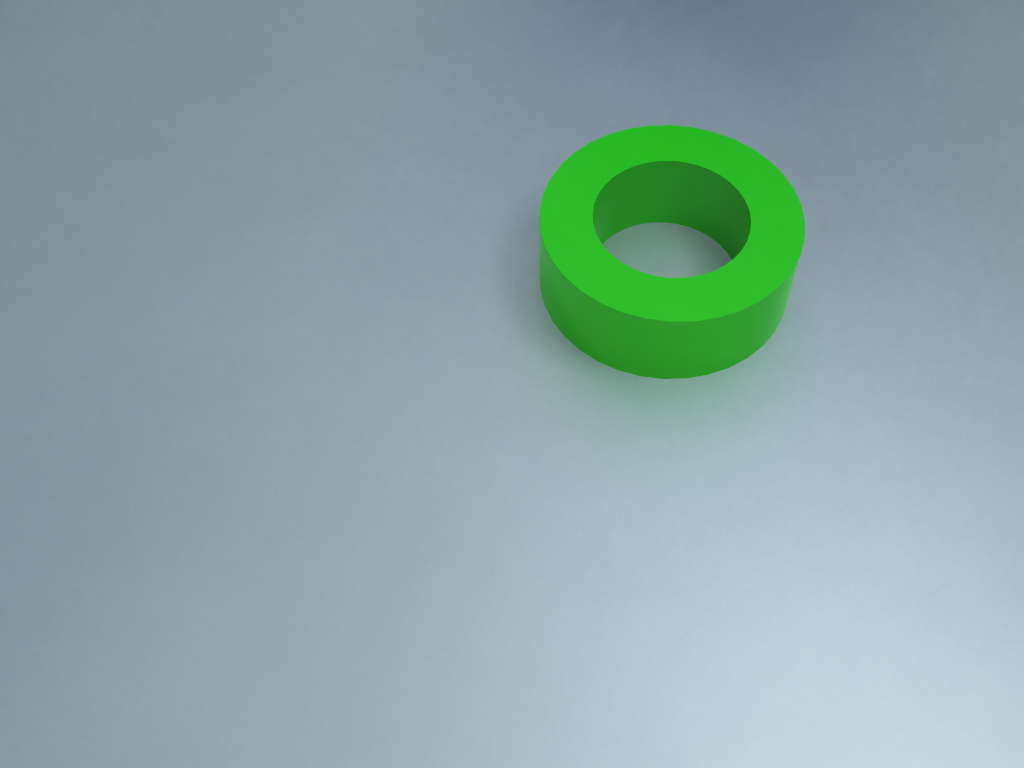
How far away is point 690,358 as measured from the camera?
9.10 inches

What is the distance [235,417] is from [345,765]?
7.5 centimetres

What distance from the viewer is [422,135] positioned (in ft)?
0.913

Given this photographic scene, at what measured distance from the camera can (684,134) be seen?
25.0cm

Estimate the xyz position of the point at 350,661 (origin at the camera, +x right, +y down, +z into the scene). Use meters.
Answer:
(-0.028, 0.049, 0.204)

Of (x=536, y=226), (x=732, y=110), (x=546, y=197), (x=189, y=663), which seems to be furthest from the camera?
(x=732, y=110)

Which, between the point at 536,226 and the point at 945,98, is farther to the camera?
the point at 945,98

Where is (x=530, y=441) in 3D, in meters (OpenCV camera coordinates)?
(0.004, 0.011, 0.229)

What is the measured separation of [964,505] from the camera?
0.719 feet

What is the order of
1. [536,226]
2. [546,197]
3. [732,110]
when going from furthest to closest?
[732,110]
[536,226]
[546,197]

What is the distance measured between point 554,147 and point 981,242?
0.098 meters

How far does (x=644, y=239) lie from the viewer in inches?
10.17

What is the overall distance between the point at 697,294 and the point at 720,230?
3.5cm

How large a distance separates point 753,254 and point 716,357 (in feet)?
0.071

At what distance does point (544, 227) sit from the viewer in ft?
0.773

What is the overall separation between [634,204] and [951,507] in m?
0.091

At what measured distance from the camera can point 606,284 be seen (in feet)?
0.744

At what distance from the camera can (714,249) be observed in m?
0.256

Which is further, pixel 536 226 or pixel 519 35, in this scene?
pixel 519 35

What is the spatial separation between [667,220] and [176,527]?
124mm

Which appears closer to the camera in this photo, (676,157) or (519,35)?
(676,157)

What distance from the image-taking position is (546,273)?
238mm

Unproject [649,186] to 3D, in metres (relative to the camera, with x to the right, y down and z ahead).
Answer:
(0.030, -0.043, 0.251)
